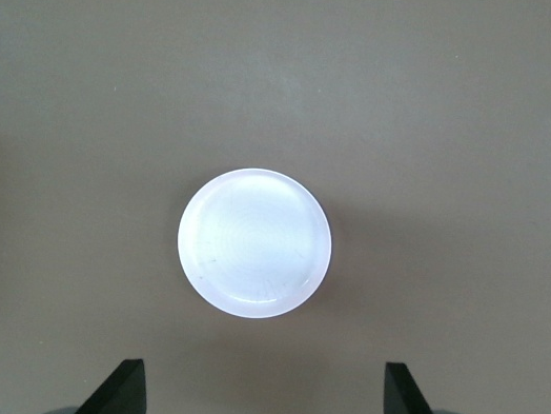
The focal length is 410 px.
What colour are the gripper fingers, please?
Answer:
The gripper fingers are black.
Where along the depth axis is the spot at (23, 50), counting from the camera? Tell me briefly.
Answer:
49.8 centimeters, roughly.
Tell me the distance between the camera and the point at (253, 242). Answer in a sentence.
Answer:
Its depth is about 50.7 centimeters.
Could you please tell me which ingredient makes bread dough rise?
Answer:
Usually yeast.
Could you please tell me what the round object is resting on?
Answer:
The round object is resting on a plain, flat surface.
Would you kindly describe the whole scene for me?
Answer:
A single round, plate-like object sits near the middle of a plain, otherwise empty surface. The tips of two gripper fingers show at the bottom edge, and soft shadows fall around the object.
